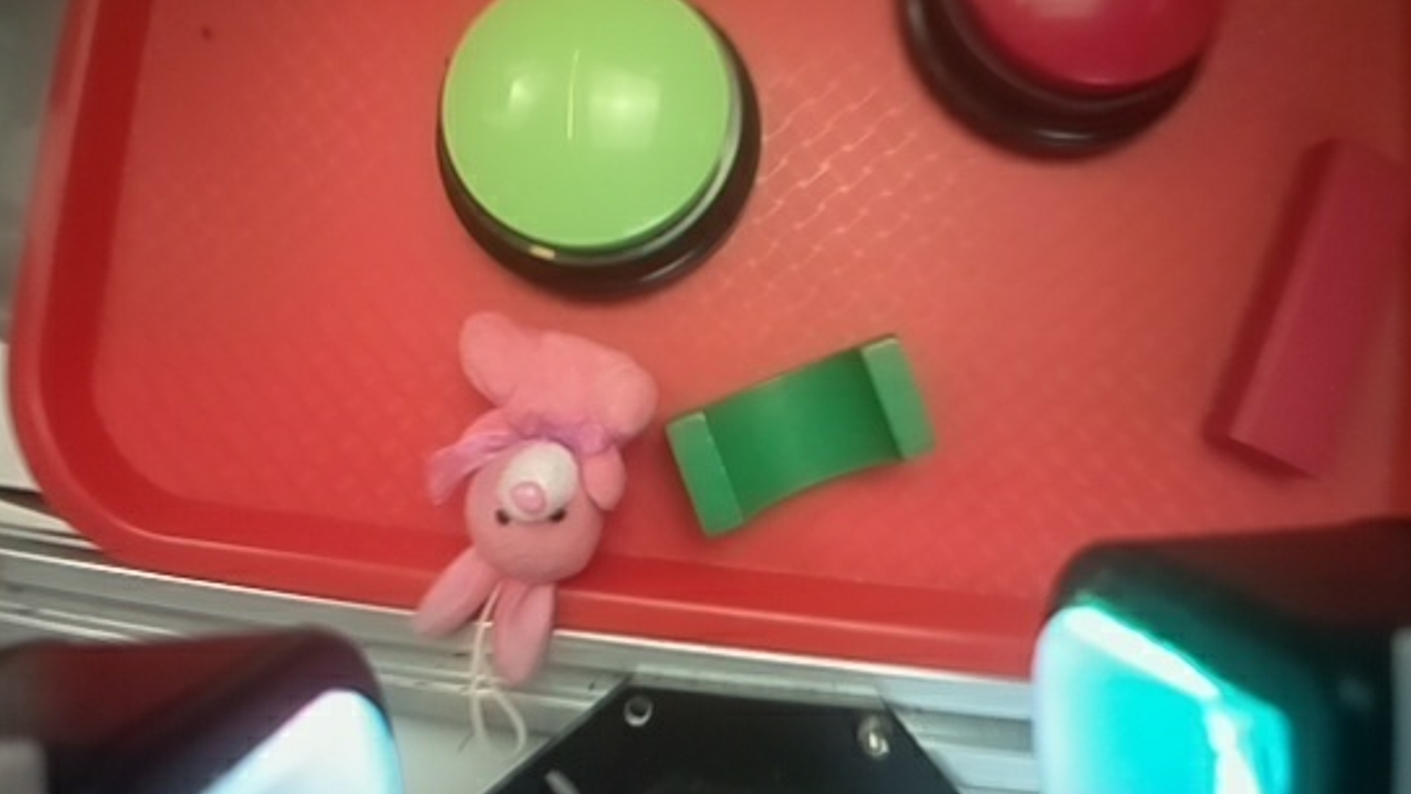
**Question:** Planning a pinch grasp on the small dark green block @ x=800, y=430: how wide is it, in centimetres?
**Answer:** 3.0

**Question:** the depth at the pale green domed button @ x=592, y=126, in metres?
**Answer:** 0.203

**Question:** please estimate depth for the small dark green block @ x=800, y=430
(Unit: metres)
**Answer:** 0.217

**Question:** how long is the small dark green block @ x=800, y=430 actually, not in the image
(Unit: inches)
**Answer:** 2.4

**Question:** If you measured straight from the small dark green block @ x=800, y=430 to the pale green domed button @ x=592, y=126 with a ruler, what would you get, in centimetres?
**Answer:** 9.0

